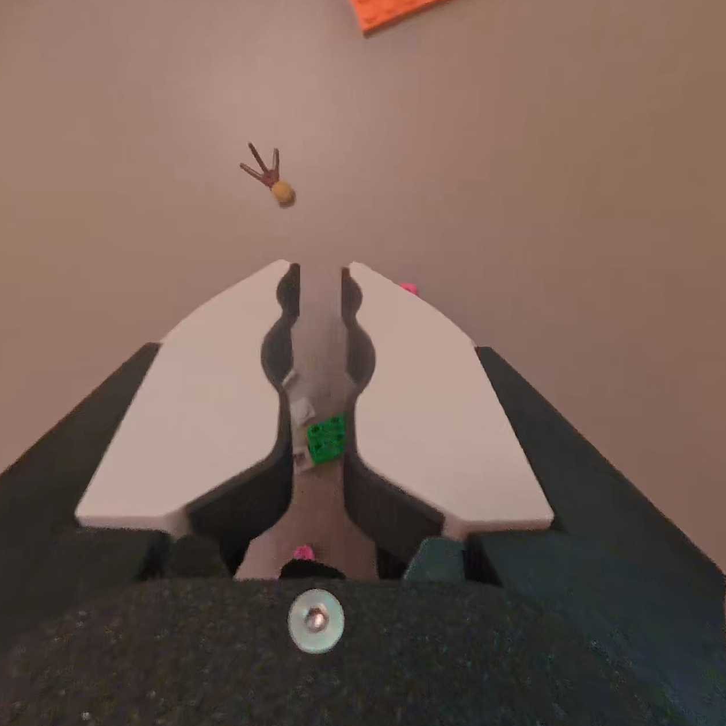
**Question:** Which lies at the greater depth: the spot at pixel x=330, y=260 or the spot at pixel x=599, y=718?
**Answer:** spot at pixel x=330, y=260

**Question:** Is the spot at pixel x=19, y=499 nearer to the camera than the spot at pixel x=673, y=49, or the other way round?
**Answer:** spot at pixel x=19, y=499

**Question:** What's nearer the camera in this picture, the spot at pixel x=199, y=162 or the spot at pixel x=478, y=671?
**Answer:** spot at pixel x=478, y=671

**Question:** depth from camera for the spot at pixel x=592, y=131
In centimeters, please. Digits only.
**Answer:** 16.2

